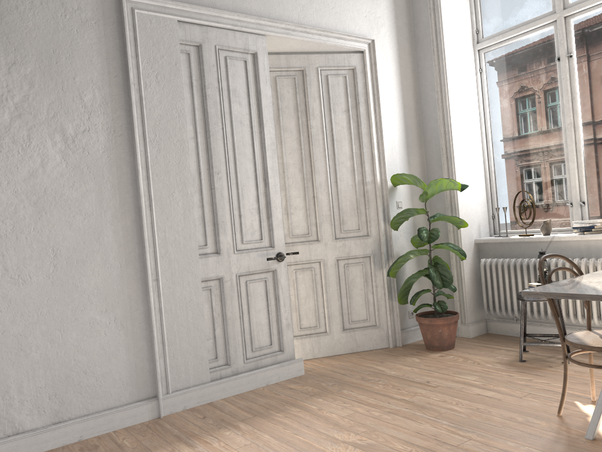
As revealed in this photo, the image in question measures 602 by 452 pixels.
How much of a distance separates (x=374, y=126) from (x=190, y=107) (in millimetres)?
1849

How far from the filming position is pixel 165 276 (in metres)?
3.69

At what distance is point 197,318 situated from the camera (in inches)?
150

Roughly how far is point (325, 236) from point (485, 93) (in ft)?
7.29

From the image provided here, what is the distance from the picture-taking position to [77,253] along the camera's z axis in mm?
3360

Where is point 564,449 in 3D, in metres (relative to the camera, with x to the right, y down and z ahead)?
(1.31, 1.09, 2.59)

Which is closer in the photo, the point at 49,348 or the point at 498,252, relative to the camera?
the point at 49,348

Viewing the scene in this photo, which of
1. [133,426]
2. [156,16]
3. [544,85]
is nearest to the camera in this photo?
[133,426]

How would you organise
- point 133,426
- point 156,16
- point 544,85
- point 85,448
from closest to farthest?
point 85,448 < point 133,426 < point 156,16 < point 544,85

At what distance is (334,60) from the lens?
487 centimetres

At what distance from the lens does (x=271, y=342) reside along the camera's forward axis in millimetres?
4226

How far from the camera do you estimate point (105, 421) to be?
133 inches

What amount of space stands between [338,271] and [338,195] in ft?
2.31

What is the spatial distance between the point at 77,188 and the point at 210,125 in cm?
110

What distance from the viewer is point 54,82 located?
333cm

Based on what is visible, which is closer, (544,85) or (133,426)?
(133,426)

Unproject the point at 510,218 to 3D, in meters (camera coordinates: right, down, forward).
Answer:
(2.08, -0.12, 5.17)

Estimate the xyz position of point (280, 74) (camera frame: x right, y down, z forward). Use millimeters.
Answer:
(-186, -1428, 4776)

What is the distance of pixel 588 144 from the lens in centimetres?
452

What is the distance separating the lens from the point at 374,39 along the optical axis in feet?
16.2

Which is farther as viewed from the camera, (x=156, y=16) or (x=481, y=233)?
(x=481, y=233)

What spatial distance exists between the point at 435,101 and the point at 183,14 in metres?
2.59

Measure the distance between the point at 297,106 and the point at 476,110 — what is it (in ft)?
6.18
